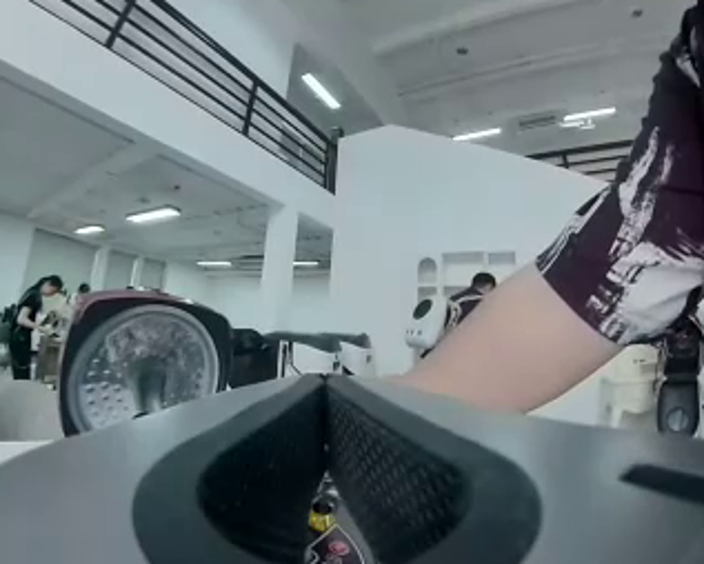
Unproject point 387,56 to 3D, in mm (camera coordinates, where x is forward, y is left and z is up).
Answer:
(5520, -779, 4284)

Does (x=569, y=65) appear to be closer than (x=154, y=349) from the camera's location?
No

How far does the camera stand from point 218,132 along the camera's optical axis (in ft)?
8.44

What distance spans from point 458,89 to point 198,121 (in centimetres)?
591.9

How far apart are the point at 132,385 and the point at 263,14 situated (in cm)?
460.2

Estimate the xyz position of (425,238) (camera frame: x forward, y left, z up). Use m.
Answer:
(3.611, -0.800, 0.455)

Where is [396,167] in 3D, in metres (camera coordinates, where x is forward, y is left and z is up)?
(3.919, -0.562, 1.378)

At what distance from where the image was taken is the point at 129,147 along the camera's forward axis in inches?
99.37

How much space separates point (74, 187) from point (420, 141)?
4442 mm

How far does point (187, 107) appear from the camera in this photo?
7.424 ft

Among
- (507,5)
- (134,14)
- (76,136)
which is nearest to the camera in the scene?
(134,14)

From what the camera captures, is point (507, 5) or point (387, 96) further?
point (387, 96)

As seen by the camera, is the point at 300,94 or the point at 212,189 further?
the point at 300,94

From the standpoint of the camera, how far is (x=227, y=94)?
9.456 ft

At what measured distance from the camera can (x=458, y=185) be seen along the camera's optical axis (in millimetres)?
3527

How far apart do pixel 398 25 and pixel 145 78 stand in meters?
4.96

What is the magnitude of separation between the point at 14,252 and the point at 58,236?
93.8 centimetres

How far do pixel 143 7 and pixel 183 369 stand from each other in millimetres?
3177

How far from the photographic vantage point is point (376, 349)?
11.940ft

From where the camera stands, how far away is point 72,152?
2.59m

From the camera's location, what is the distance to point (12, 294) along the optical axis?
4.51m

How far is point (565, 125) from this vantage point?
6430 millimetres

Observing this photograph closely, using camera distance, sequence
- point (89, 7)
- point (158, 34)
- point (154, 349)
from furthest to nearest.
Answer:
point (158, 34)
point (89, 7)
point (154, 349)
